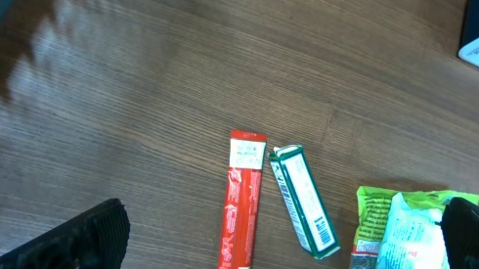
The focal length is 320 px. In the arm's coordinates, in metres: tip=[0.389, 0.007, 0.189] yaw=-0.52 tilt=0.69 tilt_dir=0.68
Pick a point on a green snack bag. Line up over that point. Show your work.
Green snack bag: at (374, 197)
Spot straight below the gripper: (221, 179)
Gap right in the picture ~ 0.145 m
Gap up in the picture ~ -0.018 m
Picture right, in the arm's axes = (cos(yaw), sin(yaw)) = (cos(-0.52), sin(-0.52)) = (0.868, -0.497)
Picture up, in the arm's axes = (-sin(yaw), cos(yaw)) = (0.497, 0.868)
Move = gap right * picture right + gap up * picture up = 0.145 * (0.868, -0.497) + (-0.018) * (0.497, 0.868) = (0.117, -0.088) m
Goal = tip + move = (0.389, 0.007) + (0.117, -0.088) = (0.506, -0.081) m
Length of the move = sqrt(0.117**2 + (-0.088)**2) = 0.146 m
Already lined up (within 0.02 m)? 0.146 >= 0.02, so no
